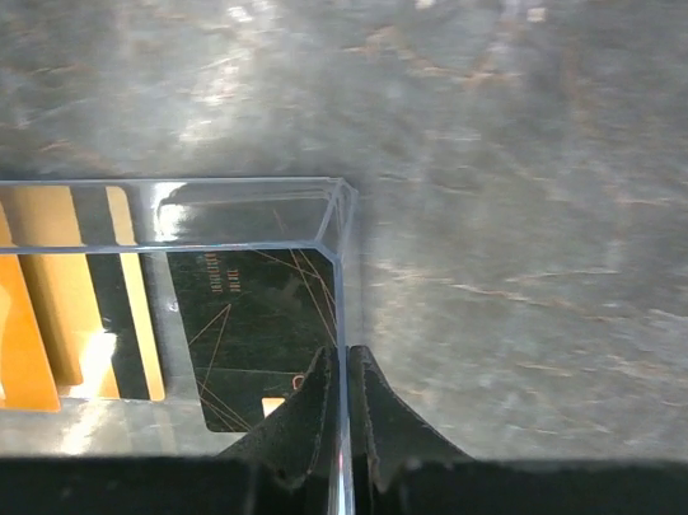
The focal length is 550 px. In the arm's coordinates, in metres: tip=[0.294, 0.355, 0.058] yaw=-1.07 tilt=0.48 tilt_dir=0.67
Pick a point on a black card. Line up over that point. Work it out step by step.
Black card: at (253, 293)
Where the gripper would land: (360, 286)
Offset right in the picture: about -0.037 m
Offset up in the picture: about 0.000 m
Picture right, in the arm's axes = (cos(yaw), sin(yaw)) = (cos(-1.07), sin(-1.07)) = (0.480, -0.877)
Picture up, in the arm's axes = (-sin(yaw), cos(yaw)) = (0.877, 0.480)
Move = offset right * picture right + offset up * picture up = -0.037 * (0.480, -0.877) + 0.000 * (0.877, 0.480) = (-0.018, 0.032) m
Goal = tip + move = (0.294, 0.355) + (-0.018, 0.032) = (0.276, 0.387) m
Distance to move = sqrt((-0.018)^2 + 0.032^2) = 0.037 m
Lined up to begin with (within 0.02 m)? 0.037 >= 0.02, so no
